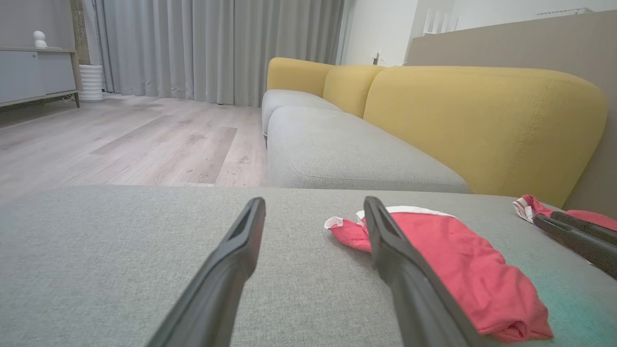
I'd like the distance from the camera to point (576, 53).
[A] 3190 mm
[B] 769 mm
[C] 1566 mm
[B] 769 mm

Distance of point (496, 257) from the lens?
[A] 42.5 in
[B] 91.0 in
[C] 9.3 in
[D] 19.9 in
[C] 9.3 in

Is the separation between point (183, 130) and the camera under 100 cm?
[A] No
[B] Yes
[A] No

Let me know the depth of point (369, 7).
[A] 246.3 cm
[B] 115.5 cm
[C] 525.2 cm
[A] 246.3 cm

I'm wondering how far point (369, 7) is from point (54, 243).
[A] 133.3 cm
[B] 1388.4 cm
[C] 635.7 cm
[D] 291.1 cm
[D] 291.1 cm

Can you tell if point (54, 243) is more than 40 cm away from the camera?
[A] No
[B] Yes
[A] No

